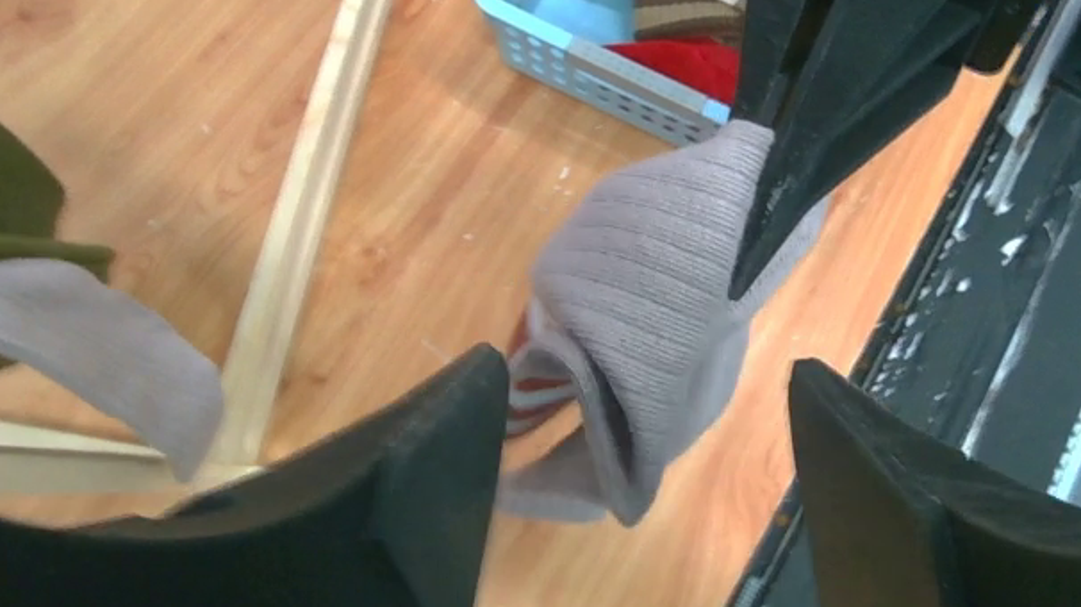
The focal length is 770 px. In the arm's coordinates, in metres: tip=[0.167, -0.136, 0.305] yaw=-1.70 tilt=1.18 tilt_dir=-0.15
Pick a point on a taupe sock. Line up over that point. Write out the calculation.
Taupe sock: at (664, 279)
Where the gripper would land: (645, 364)
Offset right in the image ≈ 0.003 m
Offset up in the image ≈ 0.015 m
Image right, in the arm's axes = (cos(yaw), sin(yaw)) = (cos(-1.70), sin(-1.70)) = (-0.129, -0.992)
Image up, in the arm's axes = (-sin(yaw), cos(yaw)) = (0.992, -0.129)
Move = offset right × image right + offset up × image up = 0.003 × (-0.129, -0.992) + 0.015 × (0.992, -0.129) = (0.014, -0.005) m
Goal = tip + move = (0.167, -0.136) + (0.014, -0.005) = (0.181, -0.141) m
Length of the move = √(0.014² + (-0.005)²) = 0.015 m
Lined up already (within 0.02 m)? 0.015 < 0.02, so yes
